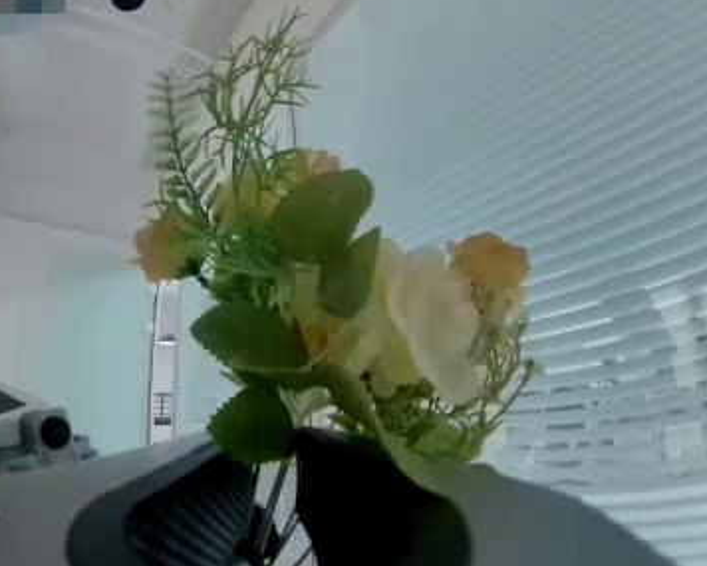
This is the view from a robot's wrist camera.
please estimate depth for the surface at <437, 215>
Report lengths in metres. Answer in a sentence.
The z-distance from the camera to the surface at <437, 215> is 0.51 m.
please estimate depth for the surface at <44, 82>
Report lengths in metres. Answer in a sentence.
The z-distance from the camera to the surface at <44, 82> is 1.30 m.
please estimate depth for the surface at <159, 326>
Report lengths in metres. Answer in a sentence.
The z-distance from the camera to the surface at <159, 326> is 2.19 m.
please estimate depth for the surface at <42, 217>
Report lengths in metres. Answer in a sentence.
The z-distance from the camera to the surface at <42, 217> is 1.72 m.
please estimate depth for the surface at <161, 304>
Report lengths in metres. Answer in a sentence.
The z-distance from the camera to the surface at <161, 304> is 2.25 m.
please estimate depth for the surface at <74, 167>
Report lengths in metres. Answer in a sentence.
The z-distance from the camera to the surface at <74, 167> is 2.01 m.
